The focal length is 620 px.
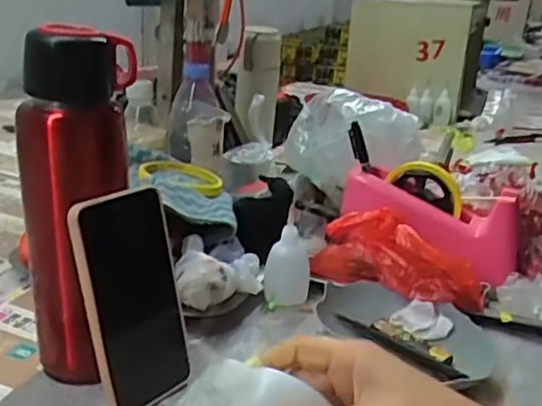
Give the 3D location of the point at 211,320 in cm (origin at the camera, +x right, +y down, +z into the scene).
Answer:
(-5.5, 10.9, 57.8)

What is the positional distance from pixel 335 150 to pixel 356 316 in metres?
0.20

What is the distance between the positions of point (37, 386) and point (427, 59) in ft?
3.75

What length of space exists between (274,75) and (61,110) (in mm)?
606

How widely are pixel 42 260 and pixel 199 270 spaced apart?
139 millimetres

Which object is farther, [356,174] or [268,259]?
[356,174]

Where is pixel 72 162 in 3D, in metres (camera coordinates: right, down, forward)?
(-0.143, -0.029, 0.450)

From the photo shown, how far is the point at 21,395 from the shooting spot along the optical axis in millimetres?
471

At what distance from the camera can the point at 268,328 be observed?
0.58 metres

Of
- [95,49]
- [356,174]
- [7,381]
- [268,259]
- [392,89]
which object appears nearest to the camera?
[95,49]

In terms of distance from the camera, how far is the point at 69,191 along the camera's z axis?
44.9 centimetres

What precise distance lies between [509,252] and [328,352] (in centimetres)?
36.9

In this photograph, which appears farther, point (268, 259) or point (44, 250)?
point (268, 259)

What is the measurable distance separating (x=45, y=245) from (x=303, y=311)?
25.6 cm

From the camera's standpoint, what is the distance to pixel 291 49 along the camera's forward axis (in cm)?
184.2

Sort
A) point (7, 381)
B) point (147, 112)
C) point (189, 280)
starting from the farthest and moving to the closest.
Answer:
point (147, 112), point (189, 280), point (7, 381)

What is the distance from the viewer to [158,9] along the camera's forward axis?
2.811ft

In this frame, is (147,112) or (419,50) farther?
(419,50)

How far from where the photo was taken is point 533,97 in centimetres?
187.0

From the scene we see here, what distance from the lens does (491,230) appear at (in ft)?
2.09

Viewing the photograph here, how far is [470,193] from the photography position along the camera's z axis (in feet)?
2.24

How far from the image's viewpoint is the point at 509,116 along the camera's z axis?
1.37 meters

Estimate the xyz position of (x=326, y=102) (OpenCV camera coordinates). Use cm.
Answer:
(6.4, -11.5, 71.5)
